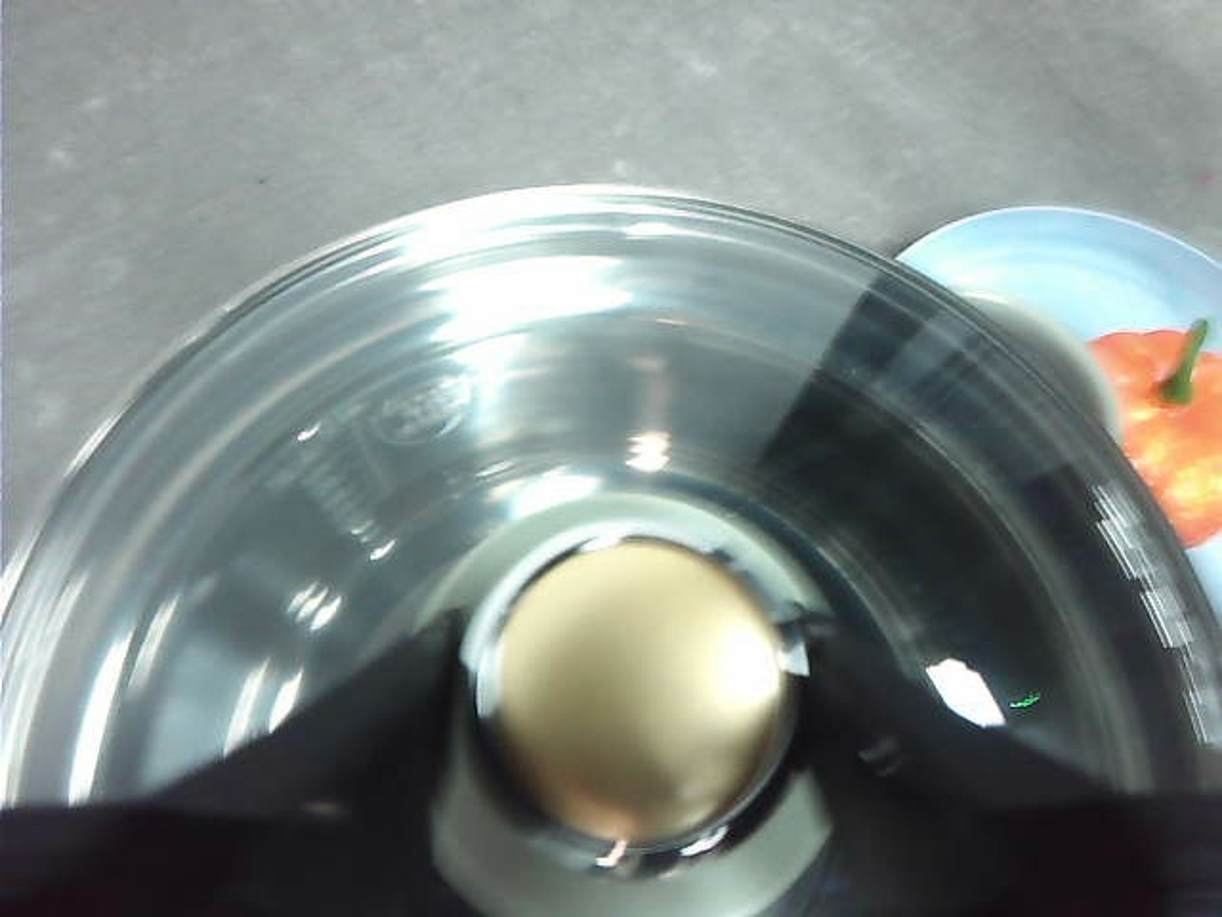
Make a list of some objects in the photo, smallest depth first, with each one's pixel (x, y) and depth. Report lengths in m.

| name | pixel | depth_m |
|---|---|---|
| glass pot lid | [359, 444] | 0.184 |
| orange pepper | [1169, 390] | 0.302 |
| light blue plate | [1093, 274] | 0.378 |

